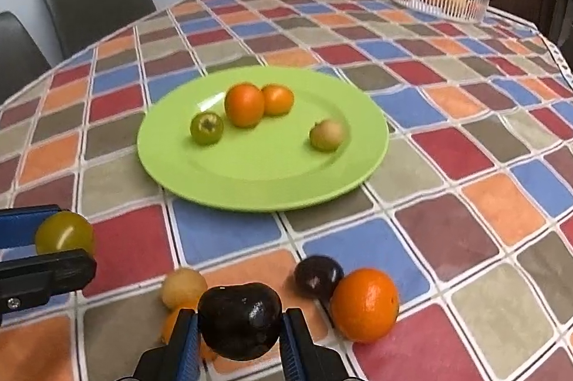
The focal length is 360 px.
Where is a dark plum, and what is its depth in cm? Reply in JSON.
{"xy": [239, 320], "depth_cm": 11.2}
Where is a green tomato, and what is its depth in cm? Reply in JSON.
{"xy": [206, 126], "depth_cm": 29.9}
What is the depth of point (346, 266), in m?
0.226
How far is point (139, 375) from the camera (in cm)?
8.7
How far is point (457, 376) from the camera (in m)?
0.168
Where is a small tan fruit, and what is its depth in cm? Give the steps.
Position in the image: (328, 135)
Opposite edges: (309, 135), (345, 135)
Span in pixels = 345 - 309 = 36 px
Real span: about 3.0 cm
Distance from the camera = focal length * real span / span in pixels = 360 * 3.0 / 36 = 30.0 cm
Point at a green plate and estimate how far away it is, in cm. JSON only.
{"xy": [358, 160], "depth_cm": 26.8}
